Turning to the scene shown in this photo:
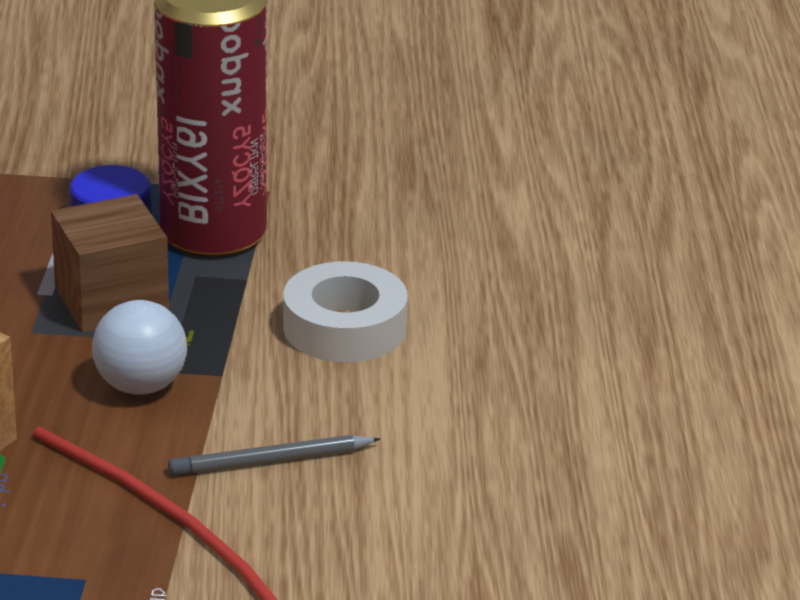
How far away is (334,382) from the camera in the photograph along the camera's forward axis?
4.058 ft

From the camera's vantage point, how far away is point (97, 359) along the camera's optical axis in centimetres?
120.8

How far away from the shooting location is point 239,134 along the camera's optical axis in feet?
4.229

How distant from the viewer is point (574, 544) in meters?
1.139

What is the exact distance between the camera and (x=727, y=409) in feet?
4.024

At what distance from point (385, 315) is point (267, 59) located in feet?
0.982

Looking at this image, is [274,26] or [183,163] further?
[274,26]

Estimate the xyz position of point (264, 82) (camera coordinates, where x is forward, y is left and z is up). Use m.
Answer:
(1.292, 0.065, 0.105)

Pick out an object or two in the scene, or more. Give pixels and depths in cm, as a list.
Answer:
- pen (267, 454): 117.7 cm

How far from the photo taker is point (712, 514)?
1.159m

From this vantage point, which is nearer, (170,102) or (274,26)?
(170,102)

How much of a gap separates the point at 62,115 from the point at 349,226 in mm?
191

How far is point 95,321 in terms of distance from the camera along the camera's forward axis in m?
1.266

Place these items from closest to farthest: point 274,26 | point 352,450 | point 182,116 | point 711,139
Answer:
point 352,450, point 182,116, point 711,139, point 274,26

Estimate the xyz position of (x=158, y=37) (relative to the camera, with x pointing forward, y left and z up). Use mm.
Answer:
(1273, 115, 124)

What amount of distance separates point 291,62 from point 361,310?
0.260 metres

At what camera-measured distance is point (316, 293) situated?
127.5cm

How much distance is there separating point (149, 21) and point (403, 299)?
0.353 metres
